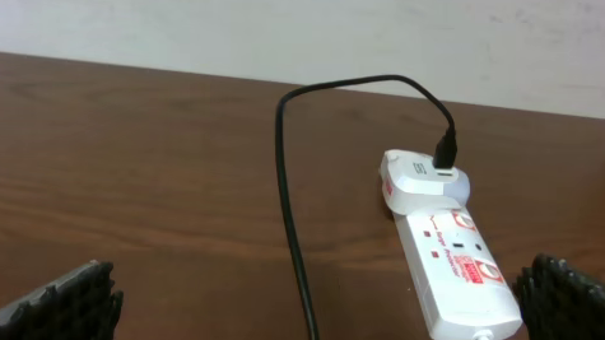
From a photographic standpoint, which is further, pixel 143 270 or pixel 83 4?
pixel 83 4

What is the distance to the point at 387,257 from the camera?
335mm

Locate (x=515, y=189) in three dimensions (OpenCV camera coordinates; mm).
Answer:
(229, 20, 441)

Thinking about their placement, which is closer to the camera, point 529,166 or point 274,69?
point 529,166

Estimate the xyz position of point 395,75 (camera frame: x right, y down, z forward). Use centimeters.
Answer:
(13.6, -13.8, 59.4)

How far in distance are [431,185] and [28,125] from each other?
414 millimetres

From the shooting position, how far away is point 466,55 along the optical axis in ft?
1.955

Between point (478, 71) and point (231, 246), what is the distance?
0.475 m

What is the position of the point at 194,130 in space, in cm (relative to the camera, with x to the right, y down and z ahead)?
(-12.2, -4.5, 46.5)

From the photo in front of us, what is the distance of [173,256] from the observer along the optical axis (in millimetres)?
313

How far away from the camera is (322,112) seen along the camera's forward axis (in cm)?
53.6

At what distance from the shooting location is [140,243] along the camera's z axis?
32.1cm

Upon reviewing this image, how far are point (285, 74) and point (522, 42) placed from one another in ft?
1.145

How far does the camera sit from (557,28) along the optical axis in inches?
22.55

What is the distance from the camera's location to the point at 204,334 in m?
0.264

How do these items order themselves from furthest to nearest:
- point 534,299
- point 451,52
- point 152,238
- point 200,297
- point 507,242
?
point 451,52 → point 507,242 → point 152,238 → point 200,297 → point 534,299

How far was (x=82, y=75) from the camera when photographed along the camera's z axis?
0.554m

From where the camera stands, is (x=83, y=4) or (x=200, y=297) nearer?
(x=200, y=297)

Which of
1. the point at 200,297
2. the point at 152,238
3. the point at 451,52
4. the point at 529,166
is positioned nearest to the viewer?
the point at 200,297

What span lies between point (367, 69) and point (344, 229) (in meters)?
0.326

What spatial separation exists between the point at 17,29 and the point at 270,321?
0.559m

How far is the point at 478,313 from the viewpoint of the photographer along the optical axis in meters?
0.268

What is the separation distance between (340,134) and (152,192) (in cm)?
22.8
